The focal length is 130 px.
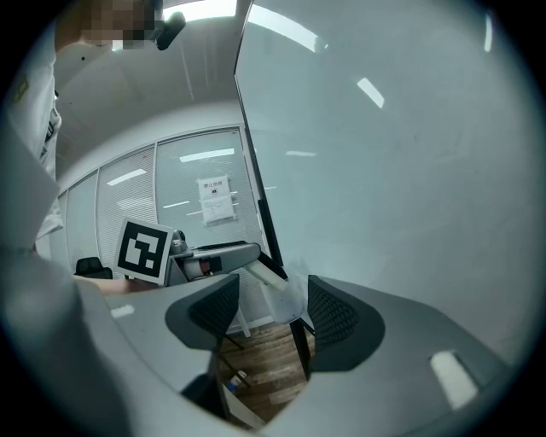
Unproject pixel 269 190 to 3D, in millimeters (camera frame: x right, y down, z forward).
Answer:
(-11, -56, 285)

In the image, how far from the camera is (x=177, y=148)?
115.2 centimetres

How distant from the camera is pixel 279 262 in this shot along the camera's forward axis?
305 mm

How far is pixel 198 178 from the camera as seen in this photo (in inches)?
46.75

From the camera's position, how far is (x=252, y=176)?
1338 millimetres

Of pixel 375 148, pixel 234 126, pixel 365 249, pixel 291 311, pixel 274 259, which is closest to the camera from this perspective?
pixel 375 148

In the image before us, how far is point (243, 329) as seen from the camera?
1.014 m

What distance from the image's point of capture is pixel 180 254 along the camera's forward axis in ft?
0.417

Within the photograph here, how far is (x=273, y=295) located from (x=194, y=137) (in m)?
1.706

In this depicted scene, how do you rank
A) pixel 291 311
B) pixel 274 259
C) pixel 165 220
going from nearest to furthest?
pixel 291 311 < pixel 274 259 < pixel 165 220

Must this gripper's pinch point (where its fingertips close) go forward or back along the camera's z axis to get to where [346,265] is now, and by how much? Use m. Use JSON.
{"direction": "forward", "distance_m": 0.022}

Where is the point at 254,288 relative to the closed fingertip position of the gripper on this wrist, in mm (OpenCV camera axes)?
(-191, 690, 1090)

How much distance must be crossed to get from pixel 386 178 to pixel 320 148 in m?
0.076

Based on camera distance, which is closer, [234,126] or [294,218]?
[294,218]

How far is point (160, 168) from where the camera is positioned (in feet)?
3.559

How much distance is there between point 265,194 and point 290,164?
129 mm

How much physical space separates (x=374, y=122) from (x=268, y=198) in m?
0.246

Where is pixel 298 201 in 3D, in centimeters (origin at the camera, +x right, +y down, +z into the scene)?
(3.6, -2.2, 19.2)

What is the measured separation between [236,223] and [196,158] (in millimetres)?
834

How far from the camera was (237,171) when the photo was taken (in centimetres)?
130.6

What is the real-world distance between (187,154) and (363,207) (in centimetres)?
162.6

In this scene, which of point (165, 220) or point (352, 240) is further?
point (165, 220)

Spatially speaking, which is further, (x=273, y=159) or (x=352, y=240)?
(x=273, y=159)

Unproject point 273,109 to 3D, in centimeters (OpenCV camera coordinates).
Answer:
(-0.1, -18.1, 18.4)

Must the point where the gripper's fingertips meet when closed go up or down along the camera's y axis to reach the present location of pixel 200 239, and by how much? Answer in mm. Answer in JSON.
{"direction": "down", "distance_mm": 177}

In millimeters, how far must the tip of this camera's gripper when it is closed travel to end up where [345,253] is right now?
89

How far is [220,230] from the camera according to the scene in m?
1.196
